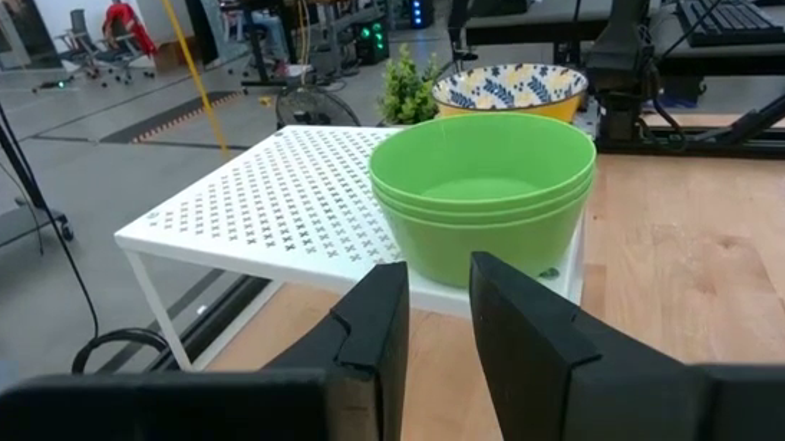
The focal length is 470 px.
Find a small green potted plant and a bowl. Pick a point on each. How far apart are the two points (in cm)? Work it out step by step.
Small green potted plant: pixel (406, 102), depth ≈ 72.3 cm
Bowl: pixel (492, 161), depth ≈ 31.2 cm
Offset across the image ≈ 12.2 cm
Depth offset = 72.3 − 31.2 = 41.1 cm
Total distance = √(offset across the image² + depth offset²) = √(12.2² + 41.1²) = 42.9 cm
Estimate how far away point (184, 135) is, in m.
3.688
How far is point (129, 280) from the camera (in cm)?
208.9
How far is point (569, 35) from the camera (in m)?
1.037
